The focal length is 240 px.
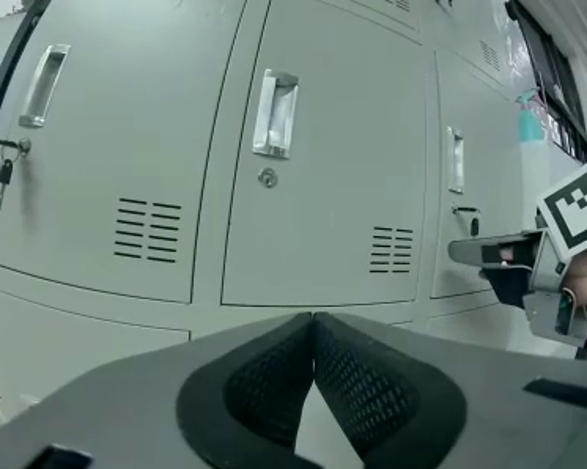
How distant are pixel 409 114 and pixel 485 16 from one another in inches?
20.85

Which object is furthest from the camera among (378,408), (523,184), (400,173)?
(523,184)

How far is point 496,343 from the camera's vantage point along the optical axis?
1.347 ft

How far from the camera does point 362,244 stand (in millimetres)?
295

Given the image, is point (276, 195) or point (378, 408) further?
point (276, 195)

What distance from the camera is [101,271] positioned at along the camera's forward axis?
222mm

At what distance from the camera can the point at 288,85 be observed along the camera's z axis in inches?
9.98

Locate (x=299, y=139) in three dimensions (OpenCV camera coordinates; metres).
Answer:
(0.007, -0.111, 0.263)

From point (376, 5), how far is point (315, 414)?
25.24 inches

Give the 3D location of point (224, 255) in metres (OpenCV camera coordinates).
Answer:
(-0.074, 0.024, 0.254)

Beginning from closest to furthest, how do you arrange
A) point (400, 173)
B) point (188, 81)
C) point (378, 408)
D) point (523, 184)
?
point (378, 408), point (188, 81), point (400, 173), point (523, 184)

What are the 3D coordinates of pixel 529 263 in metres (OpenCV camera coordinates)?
(0.228, 0.037, 0.173)

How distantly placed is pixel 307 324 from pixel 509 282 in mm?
275

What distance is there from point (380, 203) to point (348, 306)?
0.454ft

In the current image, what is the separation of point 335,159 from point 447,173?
0.661 feet

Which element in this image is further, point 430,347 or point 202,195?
point 202,195

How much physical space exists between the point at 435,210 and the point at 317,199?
0.193 meters

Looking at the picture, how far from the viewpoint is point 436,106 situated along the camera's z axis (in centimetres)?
31.5

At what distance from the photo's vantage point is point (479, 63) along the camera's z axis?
0.348 meters

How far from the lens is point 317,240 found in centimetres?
27.9

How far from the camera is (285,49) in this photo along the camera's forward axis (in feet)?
0.811

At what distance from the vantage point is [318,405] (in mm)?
295
